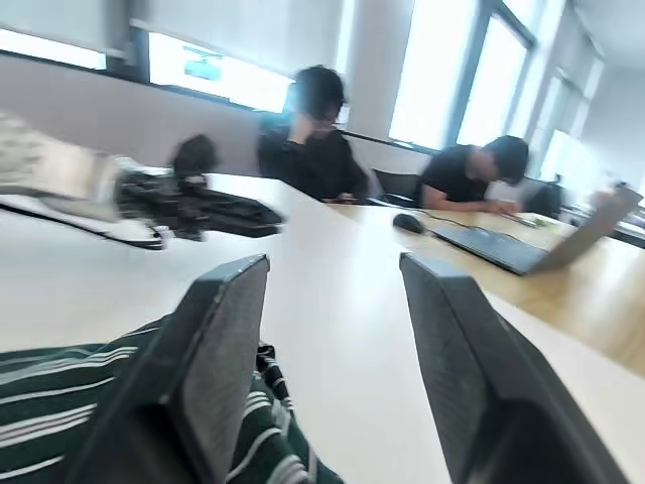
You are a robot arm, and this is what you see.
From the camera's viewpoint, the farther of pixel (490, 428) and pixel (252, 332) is pixel (252, 332).
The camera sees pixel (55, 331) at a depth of 0.252 m.
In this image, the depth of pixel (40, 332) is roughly 0.247 m.
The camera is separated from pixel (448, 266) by 0.082 m.
